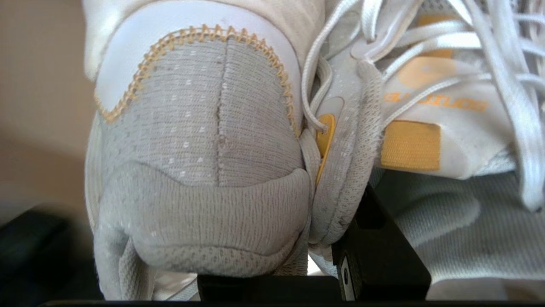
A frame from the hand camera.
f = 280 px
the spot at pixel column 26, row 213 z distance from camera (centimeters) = 47.2
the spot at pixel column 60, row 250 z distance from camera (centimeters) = 47.4
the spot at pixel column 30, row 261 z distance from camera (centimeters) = 44.0
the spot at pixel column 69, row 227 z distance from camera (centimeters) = 50.1
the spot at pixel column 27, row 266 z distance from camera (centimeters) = 43.6
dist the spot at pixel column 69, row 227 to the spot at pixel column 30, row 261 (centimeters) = 7.4
